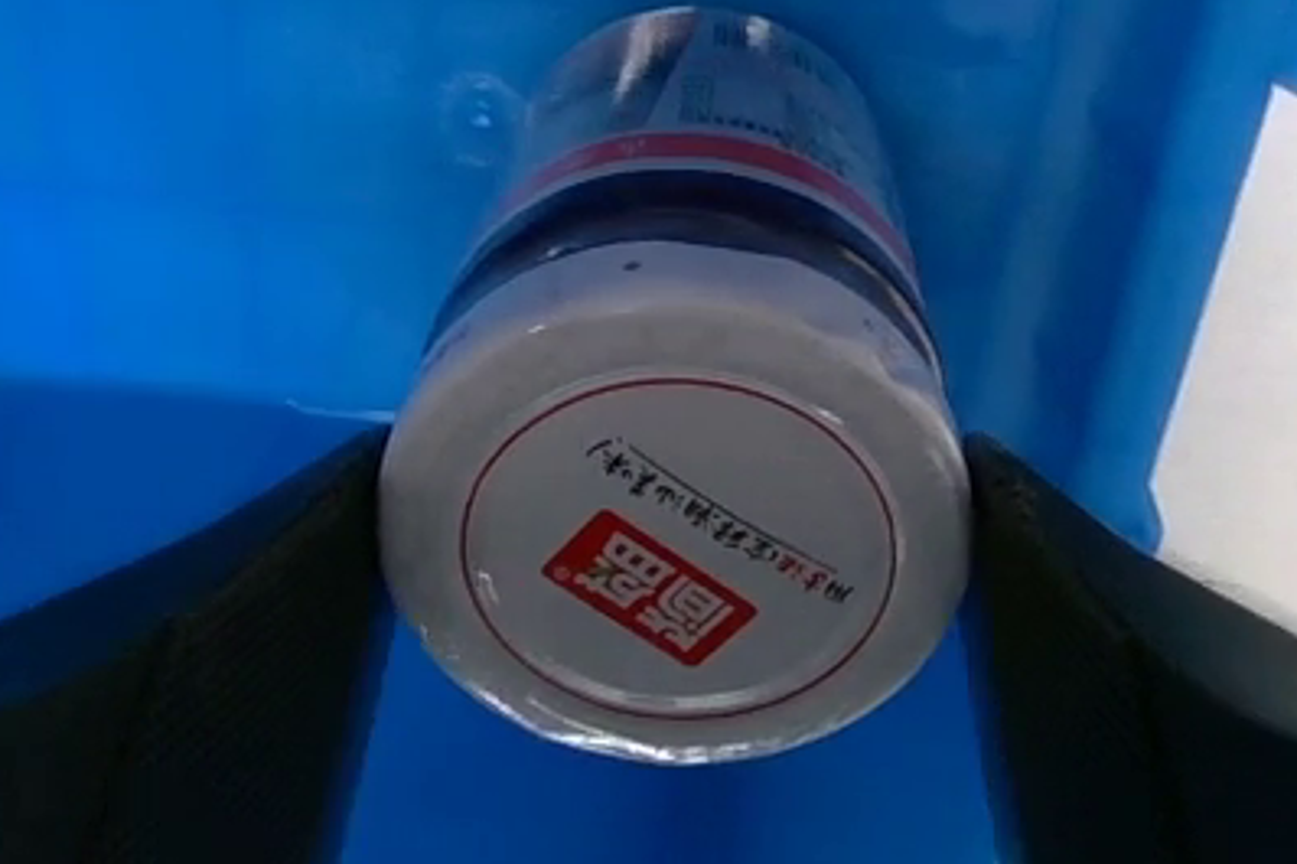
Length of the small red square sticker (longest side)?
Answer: 20 millimeters
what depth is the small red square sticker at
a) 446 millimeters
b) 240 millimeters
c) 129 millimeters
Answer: c) 129 millimeters
